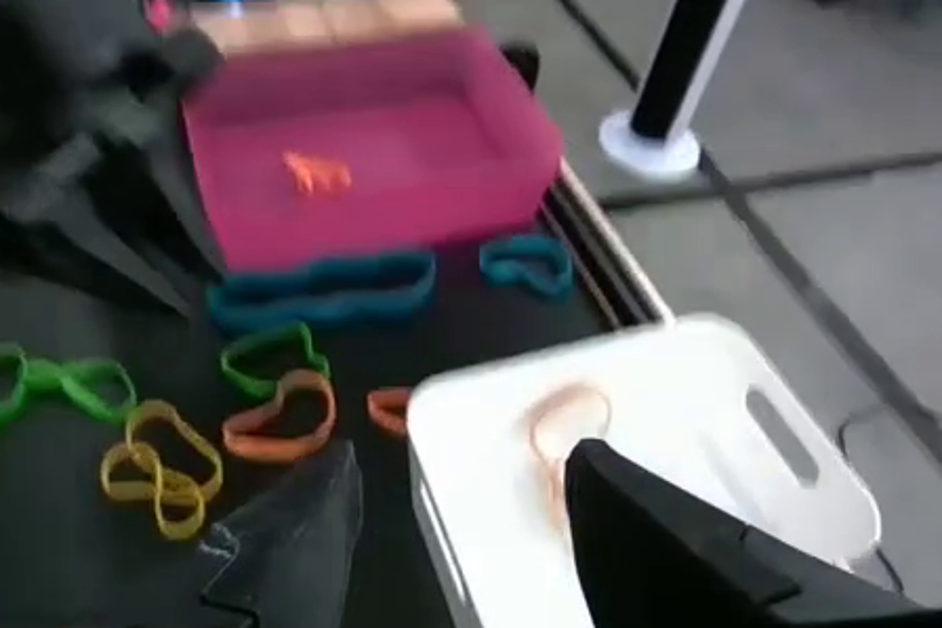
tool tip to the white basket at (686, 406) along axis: 25.8cm
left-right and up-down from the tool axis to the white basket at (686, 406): Right by 14.6cm / down by 10.5cm
